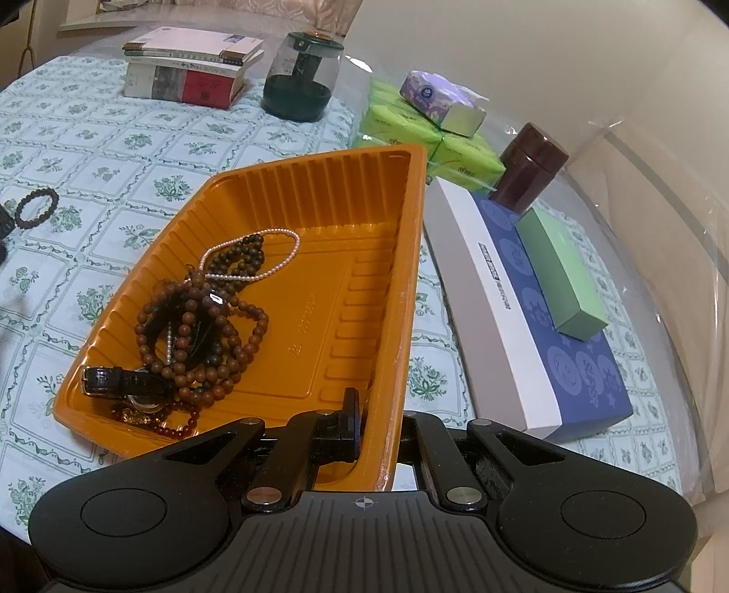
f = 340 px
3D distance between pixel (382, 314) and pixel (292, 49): 490 millimetres
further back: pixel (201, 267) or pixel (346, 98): pixel (346, 98)
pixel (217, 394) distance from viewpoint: 194 millimetres
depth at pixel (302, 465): 69 millimetres
